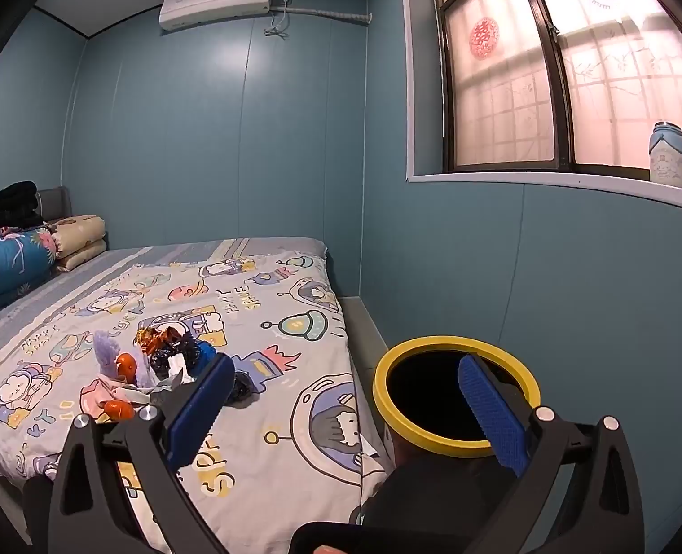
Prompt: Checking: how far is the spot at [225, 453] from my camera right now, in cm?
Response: 30.3 cm

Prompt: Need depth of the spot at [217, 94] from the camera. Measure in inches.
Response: 59.1 in

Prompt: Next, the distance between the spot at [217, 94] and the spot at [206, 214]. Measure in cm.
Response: 89.8 cm

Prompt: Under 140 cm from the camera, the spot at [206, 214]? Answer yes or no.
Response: no

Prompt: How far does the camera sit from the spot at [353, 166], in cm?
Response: 181.3 cm

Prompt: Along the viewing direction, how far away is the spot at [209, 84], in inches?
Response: 57.6 in

